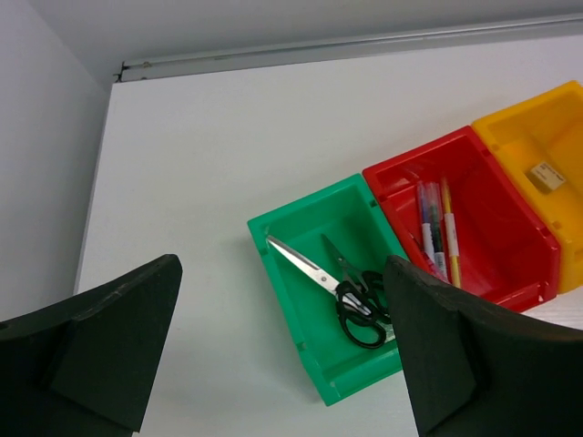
- Compute the depth of the spot at pixel <475, 149> in camera coordinates.
- 12.9 inches
- How far into the scene is the spot at pixel <137, 128>, counting from the camera?
- 18.4 inches
- Please tell me the depth of the spot at pixel <542, 228> as seen from the camera.
- 11.6 inches
- Work out how far the spot at pixel <238, 276> is from the spot at pixel <40, 205>.
- 10.9 inches
